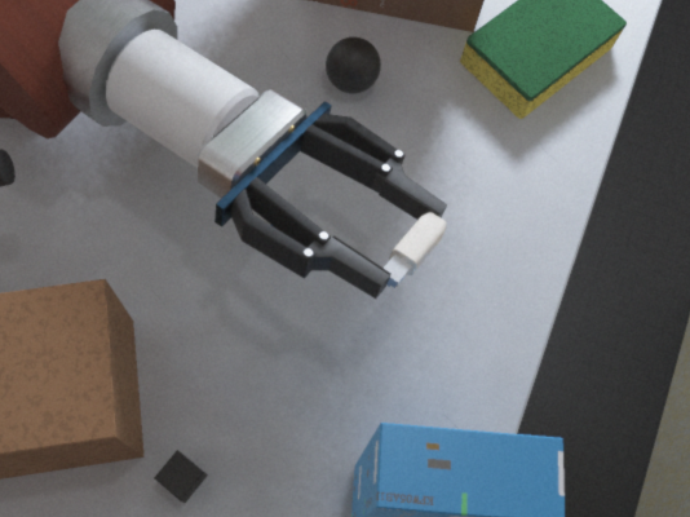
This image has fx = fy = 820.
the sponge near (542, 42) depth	64 centimeters
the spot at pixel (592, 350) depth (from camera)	126 centimeters
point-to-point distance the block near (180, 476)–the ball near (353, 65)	32 centimeters
